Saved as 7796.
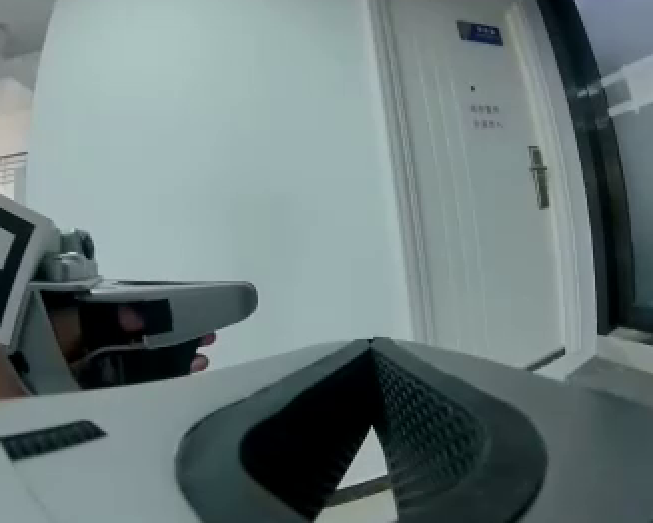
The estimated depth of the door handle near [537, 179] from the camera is 1.28 m.
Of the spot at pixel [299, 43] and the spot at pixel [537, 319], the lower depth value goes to the spot at pixel [299, 43].
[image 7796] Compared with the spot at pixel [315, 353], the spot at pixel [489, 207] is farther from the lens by 1.14 m.
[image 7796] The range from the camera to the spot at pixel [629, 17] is 0.74 m.
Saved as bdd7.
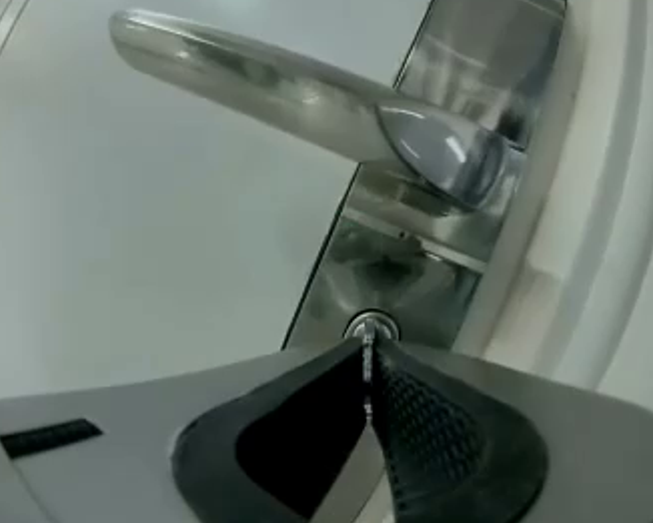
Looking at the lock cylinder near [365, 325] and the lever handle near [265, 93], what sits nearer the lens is the lever handle.
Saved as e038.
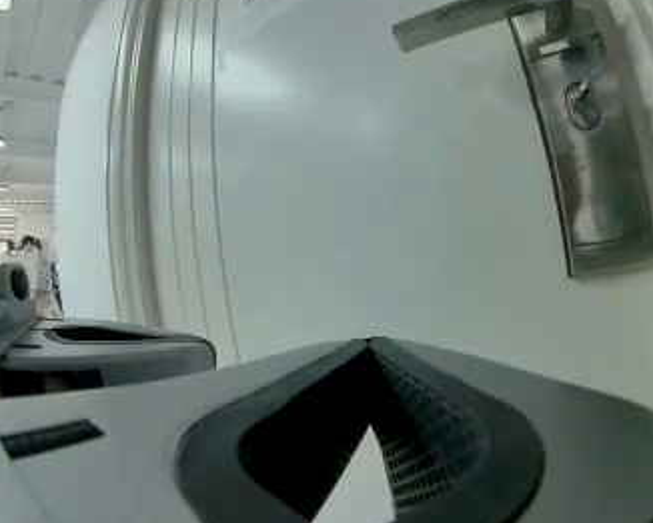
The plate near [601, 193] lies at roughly 0.16 m from the camera.
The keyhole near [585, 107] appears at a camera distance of 0.15 m.
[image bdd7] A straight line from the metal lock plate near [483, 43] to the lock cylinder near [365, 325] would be 0.14 m long.
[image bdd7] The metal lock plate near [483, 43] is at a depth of 0.10 m.
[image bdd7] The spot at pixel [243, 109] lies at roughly 0.08 m from the camera.
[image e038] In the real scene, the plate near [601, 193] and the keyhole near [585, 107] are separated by 0.07 m, point to point.
